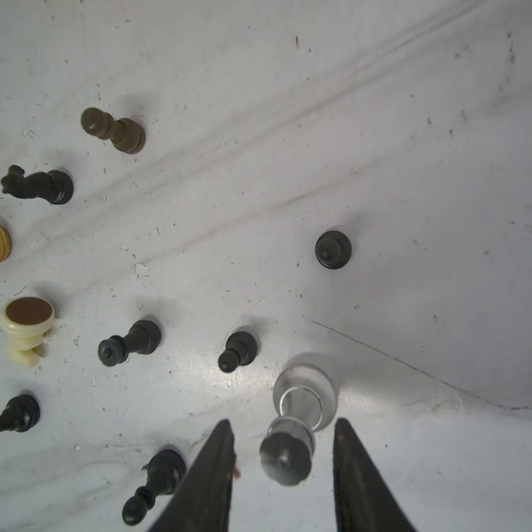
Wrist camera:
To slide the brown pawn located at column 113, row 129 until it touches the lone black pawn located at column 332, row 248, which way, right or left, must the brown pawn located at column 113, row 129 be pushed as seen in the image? right
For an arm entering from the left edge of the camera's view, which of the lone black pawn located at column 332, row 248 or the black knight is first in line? the black knight
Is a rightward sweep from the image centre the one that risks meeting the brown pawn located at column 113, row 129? no
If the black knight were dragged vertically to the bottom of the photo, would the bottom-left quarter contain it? yes
